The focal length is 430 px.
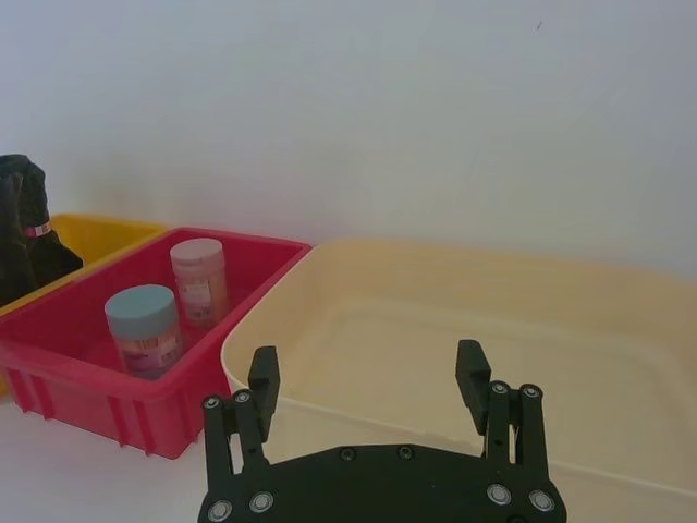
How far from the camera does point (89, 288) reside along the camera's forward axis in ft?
1.283

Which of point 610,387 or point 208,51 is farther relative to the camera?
point 208,51

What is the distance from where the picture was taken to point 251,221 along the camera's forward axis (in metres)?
0.504

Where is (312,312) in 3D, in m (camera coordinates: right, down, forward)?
(-0.038, 0.050, 0.428)

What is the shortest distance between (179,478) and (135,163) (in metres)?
0.377

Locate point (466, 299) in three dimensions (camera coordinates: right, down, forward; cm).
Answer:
(12.2, 4.0, 45.0)

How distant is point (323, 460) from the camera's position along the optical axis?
112 mm

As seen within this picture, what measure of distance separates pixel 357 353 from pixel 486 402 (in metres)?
0.264

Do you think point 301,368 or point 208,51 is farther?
point 208,51

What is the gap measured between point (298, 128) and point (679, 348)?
1.365 ft

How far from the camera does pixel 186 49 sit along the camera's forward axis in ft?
1.440

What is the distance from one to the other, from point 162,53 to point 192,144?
95mm

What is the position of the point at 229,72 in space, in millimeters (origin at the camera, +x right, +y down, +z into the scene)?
(-125, -195, 438)

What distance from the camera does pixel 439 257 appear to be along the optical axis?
445 mm

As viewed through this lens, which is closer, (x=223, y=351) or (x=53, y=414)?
(x=223, y=351)

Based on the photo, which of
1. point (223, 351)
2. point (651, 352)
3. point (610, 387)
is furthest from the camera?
point (651, 352)

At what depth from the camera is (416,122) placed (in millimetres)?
411

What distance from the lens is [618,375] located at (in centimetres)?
37.1

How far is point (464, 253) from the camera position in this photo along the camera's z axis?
1.436 feet

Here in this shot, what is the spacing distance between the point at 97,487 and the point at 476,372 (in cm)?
27.0

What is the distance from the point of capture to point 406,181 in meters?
0.437

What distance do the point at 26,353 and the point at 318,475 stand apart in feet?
0.920

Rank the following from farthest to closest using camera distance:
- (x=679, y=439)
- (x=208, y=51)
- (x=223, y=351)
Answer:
(x=208, y=51), (x=679, y=439), (x=223, y=351)
